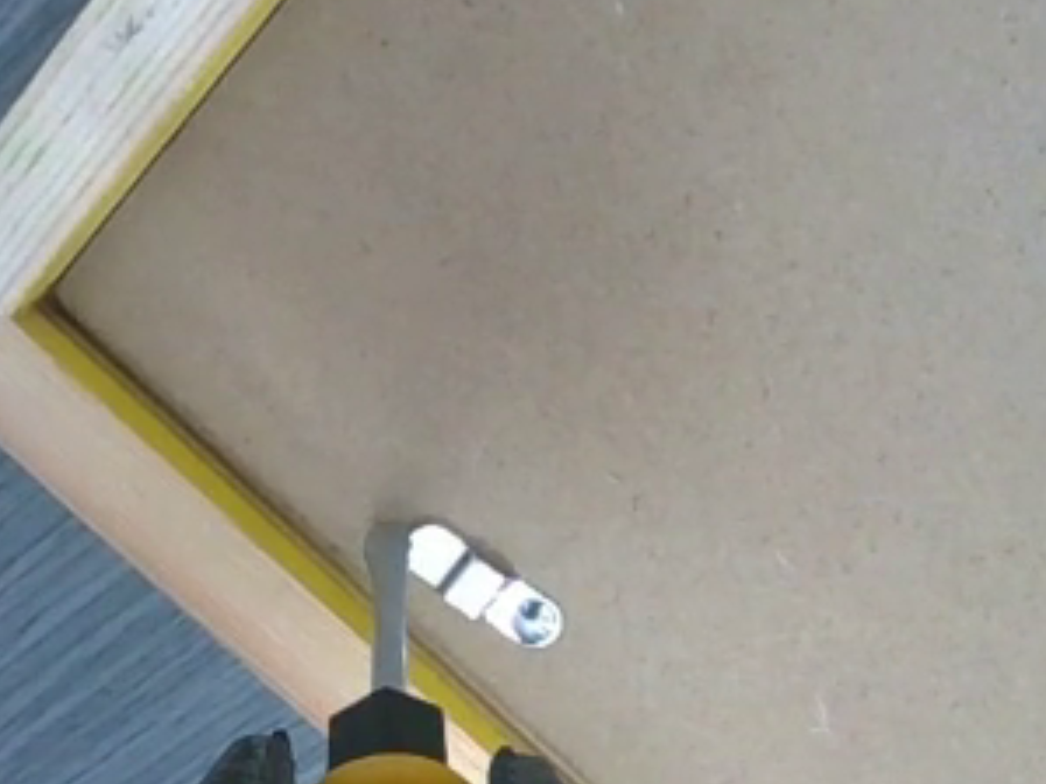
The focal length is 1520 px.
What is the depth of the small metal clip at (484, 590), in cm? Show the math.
Actual size ≈ 2.4 cm
Opposite edges: (411, 539), (554, 639)
Size in pixels = √((554 - 411)² + (639 - 539)²) = 174 px
Distance = focal length × actual size / size in pixels = 1520 × 2.4 / 174 = 21.0 cm
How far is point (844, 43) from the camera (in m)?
0.170
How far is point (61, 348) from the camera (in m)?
0.194
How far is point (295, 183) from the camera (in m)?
0.187
